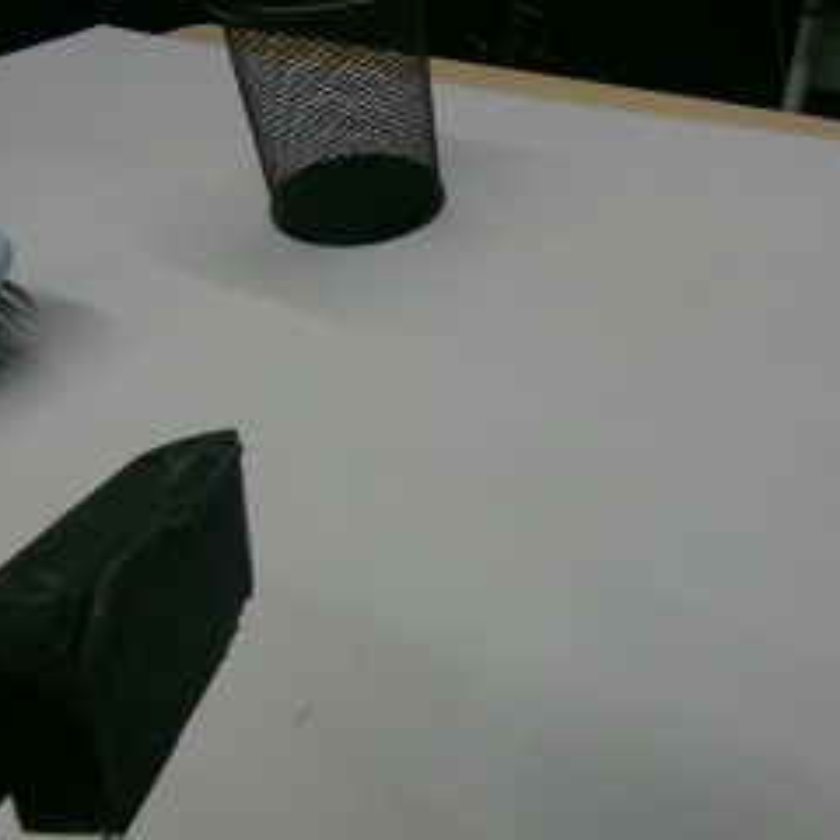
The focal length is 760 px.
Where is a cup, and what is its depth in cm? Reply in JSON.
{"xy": [327, 54], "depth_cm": 28.4}
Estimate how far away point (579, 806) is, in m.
0.162
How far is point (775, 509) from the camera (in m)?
0.221
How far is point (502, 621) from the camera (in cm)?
19.6
